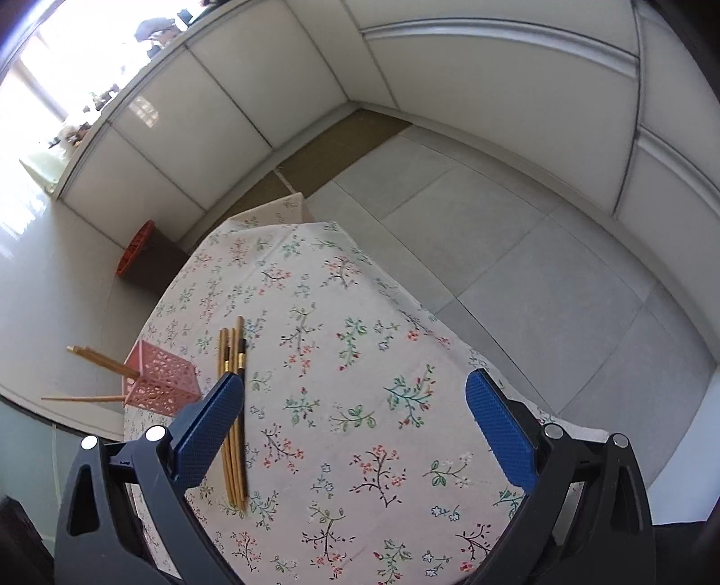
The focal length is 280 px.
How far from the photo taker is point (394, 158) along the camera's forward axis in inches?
30.99

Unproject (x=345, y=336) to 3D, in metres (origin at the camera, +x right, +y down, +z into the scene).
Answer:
(-0.009, 0.038, 0.271)

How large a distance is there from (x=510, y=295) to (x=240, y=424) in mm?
486

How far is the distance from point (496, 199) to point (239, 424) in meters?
0.668

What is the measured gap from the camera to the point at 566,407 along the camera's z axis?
335 mm

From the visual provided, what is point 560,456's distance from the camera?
4.9cm

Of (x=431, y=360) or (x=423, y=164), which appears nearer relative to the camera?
(x=431, y=360)

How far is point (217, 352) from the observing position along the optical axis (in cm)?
34.9

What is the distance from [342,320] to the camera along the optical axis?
282mm

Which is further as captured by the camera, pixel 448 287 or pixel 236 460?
pixel 448 287

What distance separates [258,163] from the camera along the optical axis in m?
1.041

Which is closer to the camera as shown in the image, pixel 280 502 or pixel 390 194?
pixel 280 502

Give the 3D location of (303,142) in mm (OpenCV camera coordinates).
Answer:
(-226, -683, 1073)

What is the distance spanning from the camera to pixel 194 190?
0.960 m

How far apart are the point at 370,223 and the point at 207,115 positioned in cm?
78.7

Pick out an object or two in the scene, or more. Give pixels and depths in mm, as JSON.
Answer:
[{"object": "holder", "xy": [160, 378], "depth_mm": 280}]

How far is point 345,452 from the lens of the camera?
21.7 cm

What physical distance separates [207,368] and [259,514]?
0.214 metres
